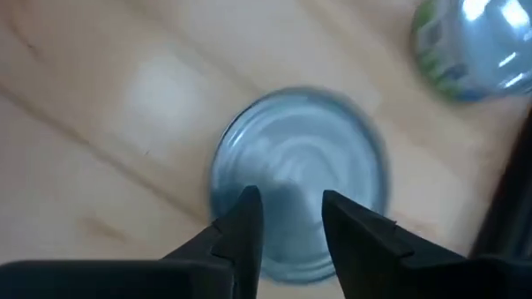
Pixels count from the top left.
The camera sees the blurry blue-topped tin @ (297,202) at a depth of 15.2 cm.
The camera sees the surface at (477,201) at a depth of 19.5 cm.
The camera sees the surface at (176,37) at a depth of 14.5 cm.
The camera sees the surface at (494,23) at a depth of 16.1 cm.
The camera sees the surface at (210,108) at a depth of 14.8 cm.
The camera sees the surface at (303,41) at a depth of 16.5 cm.
The distance of the blurry blue-topped tin @ (297,202) from the surface at (163,50) is about 10.4 cm.
